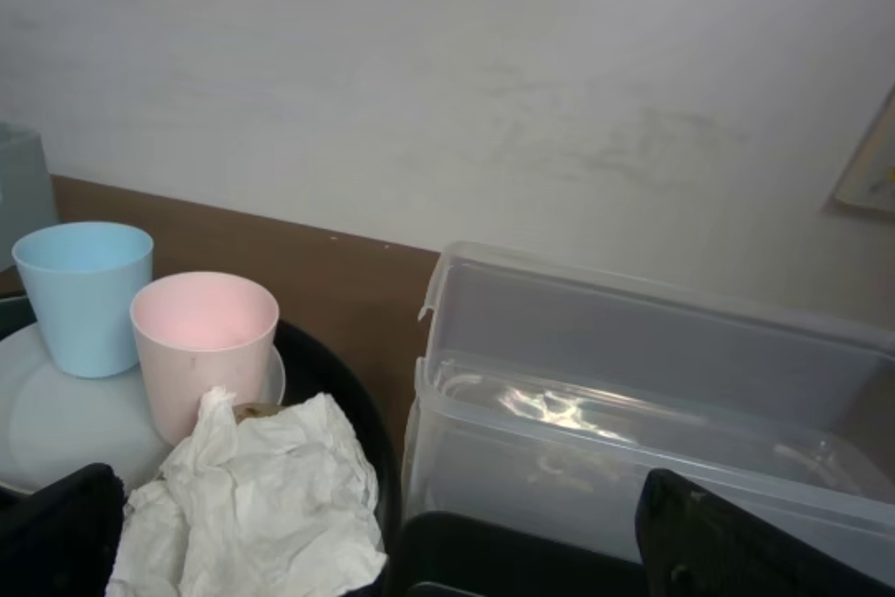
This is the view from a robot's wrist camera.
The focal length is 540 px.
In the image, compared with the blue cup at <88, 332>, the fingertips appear lower.
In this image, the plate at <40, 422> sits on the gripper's left.
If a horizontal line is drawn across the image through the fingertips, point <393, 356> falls above it.
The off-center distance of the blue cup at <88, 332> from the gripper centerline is 17.5 centimetres to the left.
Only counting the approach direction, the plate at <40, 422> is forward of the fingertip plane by 18.3 centimetres.
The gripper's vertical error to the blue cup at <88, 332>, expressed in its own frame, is 8.2 centimetres down.
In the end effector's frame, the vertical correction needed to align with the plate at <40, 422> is 12.7 centimetres down.
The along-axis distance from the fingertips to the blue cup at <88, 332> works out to 21.2 centimetres.
